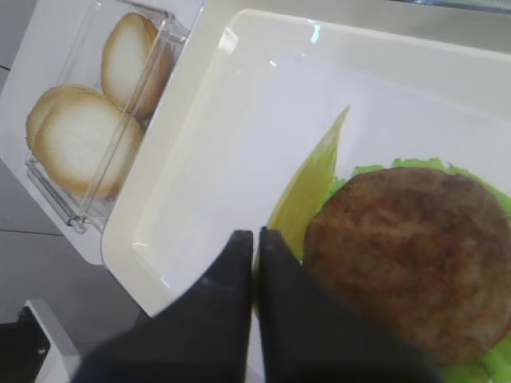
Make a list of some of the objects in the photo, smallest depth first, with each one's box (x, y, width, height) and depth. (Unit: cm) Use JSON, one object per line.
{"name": "brown burger patty", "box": [303, 168, 208, 196], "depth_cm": 16.6}
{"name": "white plastic tray", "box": [102, 0, 409, 315], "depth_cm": 30.0}
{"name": "bread bun", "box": [34, 92, 109, 106], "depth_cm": 33.6}
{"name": "bread bun", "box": [101, 13, 72, 106], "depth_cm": 35.8}
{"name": "bread bun", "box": [26, 85, 73, 65], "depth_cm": 35.8}
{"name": "clear plastic container", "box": [26, 0, 162, 233], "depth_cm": 40.8}

